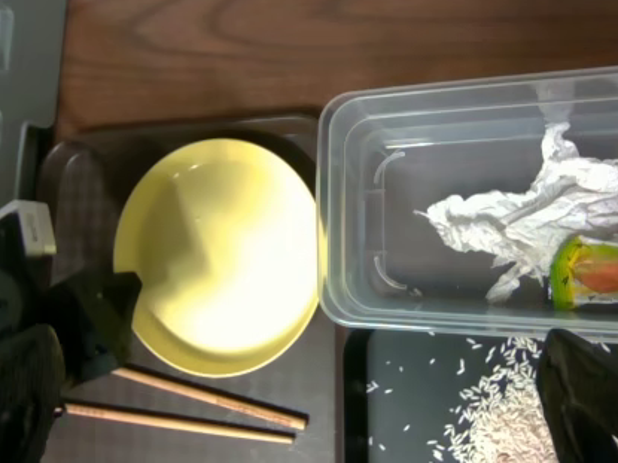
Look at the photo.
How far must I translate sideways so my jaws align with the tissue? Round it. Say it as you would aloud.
Right: nineteen centimetres.
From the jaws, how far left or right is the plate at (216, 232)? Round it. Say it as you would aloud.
Left: seven centimetres.
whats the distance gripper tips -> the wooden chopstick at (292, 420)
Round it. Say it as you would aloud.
Thirty centimetres.
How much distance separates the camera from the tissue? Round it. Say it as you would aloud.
Thirty centimetres.
